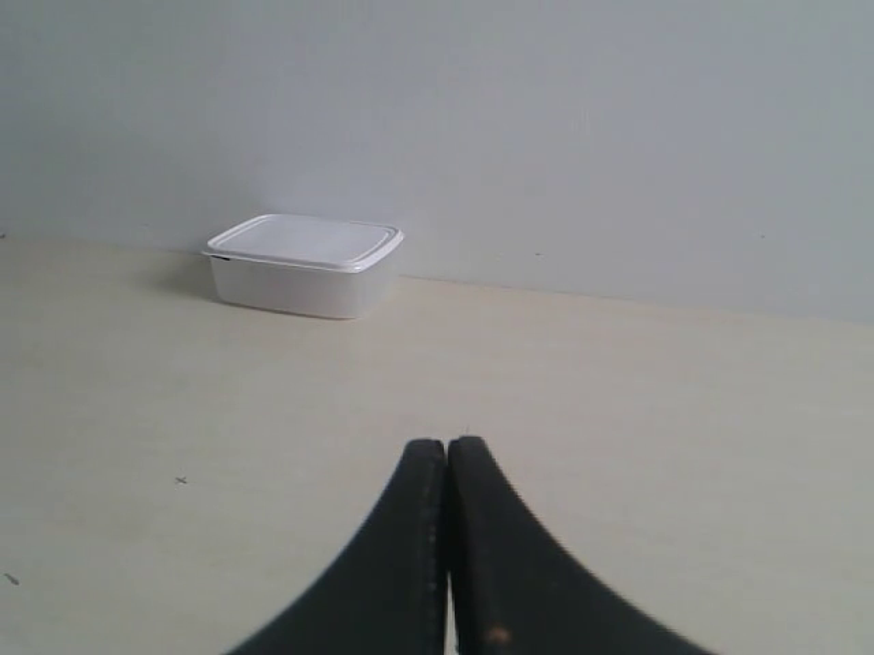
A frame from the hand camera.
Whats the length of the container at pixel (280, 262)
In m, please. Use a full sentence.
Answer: From one end to the other, the container at pixel (280, 262) is roughly 0.198 m.
